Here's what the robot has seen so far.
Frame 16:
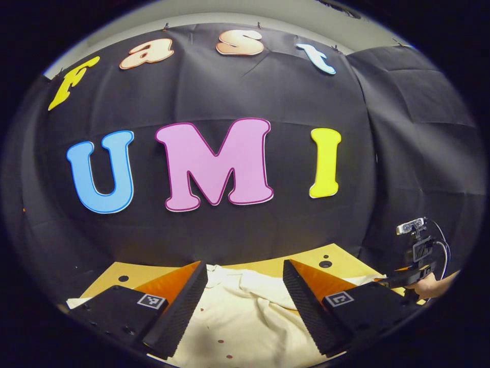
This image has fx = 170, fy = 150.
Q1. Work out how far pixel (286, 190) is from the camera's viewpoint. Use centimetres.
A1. Approx. 58.0 cm.

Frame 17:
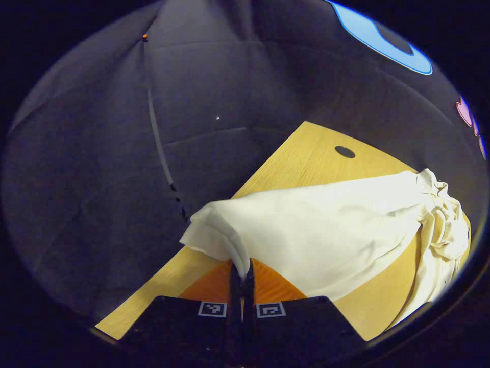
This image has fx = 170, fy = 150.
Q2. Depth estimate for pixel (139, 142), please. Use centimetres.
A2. Approx. 37.2 cm.

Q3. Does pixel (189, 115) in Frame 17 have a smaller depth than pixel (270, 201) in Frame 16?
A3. Yes.

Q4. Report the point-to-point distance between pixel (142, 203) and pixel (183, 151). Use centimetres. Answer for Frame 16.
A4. Approx. 24.7 cm.

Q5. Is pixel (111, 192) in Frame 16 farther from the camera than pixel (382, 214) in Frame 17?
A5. Yes.

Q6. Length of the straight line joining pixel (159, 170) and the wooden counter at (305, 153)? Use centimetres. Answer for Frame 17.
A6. Approx. 41.8 cm.

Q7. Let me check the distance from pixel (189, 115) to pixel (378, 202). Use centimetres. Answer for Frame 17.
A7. Approx. 51.2 cm.

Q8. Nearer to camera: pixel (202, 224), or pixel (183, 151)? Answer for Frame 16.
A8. Pixel (183, 151).

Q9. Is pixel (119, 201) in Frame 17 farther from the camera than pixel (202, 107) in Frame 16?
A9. No.

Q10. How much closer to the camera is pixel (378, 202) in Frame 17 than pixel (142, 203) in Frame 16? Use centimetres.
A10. 26.8 cm.

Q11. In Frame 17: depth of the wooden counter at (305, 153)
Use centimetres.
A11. Approx. 33.0 cm.

